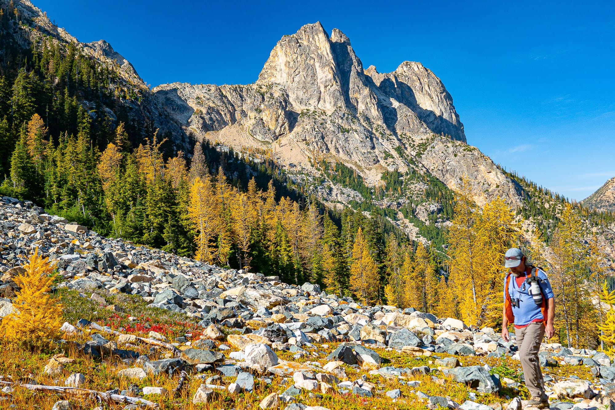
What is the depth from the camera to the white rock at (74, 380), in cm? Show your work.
Edges: (64, 381), (85, 381)
Real size parallel to the image plane: about 34.6 cm
Apparent size = 85 - 64 = 21 px
Focal length: about 290 px
Distance = focal length * real size / apparent size = 290 * 34.6 / 21 = 477.8 cm
